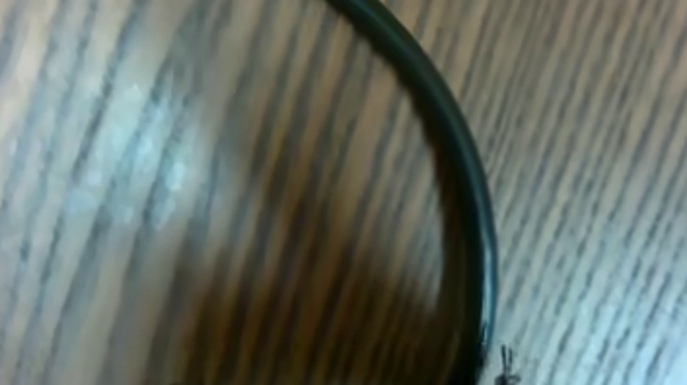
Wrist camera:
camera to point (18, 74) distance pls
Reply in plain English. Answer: About 9.4 cm.
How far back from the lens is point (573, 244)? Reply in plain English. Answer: 10.2 cm, roughly.
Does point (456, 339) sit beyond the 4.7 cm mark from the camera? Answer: yes
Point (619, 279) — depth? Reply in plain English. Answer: Roughly 10.4 cm from the viewpoint.
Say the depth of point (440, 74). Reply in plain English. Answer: Estimated at 9.6 cm.
